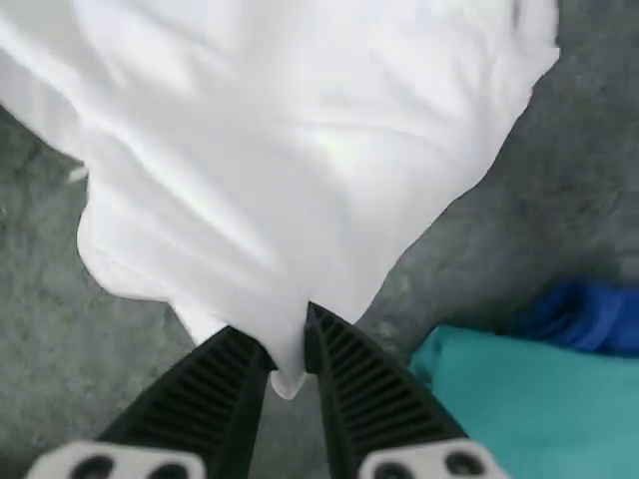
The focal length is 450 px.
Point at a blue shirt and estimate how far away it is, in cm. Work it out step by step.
Position in the image: (584, 314)
Edge pixels: (577, 351), (585, 280)
Span in pixels = √((585 − 577)² + (351 − 280)²) = 71 px
Actual span ≈ 3.3 cm
Depth = focal length × actual span / span in pixels = 450 × 3.3 / 71 = 20.9 cm
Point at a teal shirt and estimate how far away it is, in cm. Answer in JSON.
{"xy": [499, 390], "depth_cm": 22.1}
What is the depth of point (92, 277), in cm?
22.9
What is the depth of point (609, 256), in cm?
24.0
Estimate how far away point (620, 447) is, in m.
0.22
